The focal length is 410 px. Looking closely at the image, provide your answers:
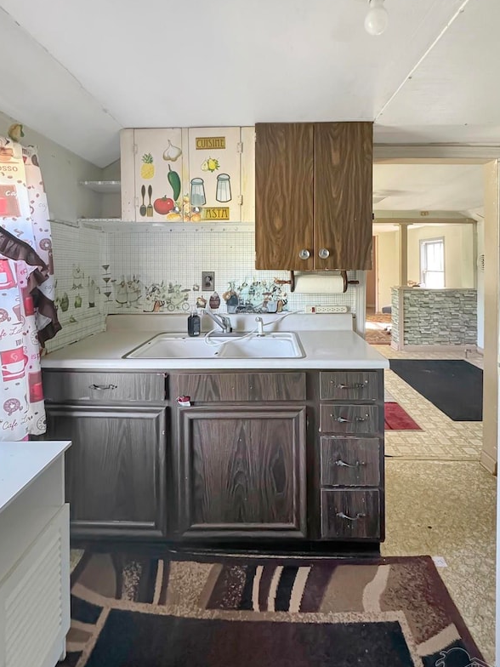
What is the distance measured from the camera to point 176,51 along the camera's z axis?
1494 millimetres

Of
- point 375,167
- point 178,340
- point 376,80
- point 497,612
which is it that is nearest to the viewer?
point 497,612

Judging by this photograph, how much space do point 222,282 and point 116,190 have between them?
0.86m

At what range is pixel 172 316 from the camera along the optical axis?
254 centimetres

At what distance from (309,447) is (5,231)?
4.76 feet

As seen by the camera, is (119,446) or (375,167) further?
(375,167)

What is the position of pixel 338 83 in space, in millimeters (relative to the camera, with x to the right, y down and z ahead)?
(361, -1024, 1706)

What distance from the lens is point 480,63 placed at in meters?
1.56

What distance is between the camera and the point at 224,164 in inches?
86.1

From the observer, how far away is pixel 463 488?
2429 millimetres

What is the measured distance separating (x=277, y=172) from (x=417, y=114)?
0.71 metres

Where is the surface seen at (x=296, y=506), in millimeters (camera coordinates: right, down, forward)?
(202, 757, 1806)

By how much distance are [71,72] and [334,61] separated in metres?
1.03

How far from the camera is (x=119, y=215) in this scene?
102 inches

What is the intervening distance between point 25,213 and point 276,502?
156cm

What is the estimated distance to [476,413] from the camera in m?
3.70

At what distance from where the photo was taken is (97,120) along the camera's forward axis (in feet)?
6.67

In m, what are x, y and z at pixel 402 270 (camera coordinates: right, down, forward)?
(2.83, -1.18, 7.71)

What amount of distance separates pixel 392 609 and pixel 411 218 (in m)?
6.00

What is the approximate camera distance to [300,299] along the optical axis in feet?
8.28

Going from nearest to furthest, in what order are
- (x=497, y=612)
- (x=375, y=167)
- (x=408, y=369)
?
(x=497, y=612) → (x=375, y=167) → (x=408, y=369)

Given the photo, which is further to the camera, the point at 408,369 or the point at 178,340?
the point at 408,369

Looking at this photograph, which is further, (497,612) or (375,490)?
(375,490)
